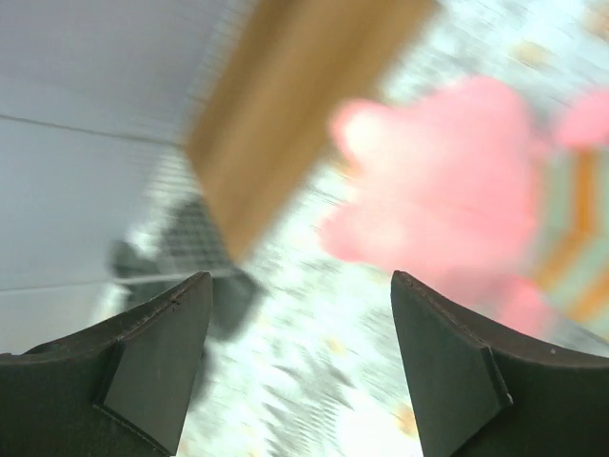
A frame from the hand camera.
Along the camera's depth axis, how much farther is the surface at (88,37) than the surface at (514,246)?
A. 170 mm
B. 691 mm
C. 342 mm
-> A.
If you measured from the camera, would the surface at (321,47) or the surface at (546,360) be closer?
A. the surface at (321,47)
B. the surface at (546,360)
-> B.
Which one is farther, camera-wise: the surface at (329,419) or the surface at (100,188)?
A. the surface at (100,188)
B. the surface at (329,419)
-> A.
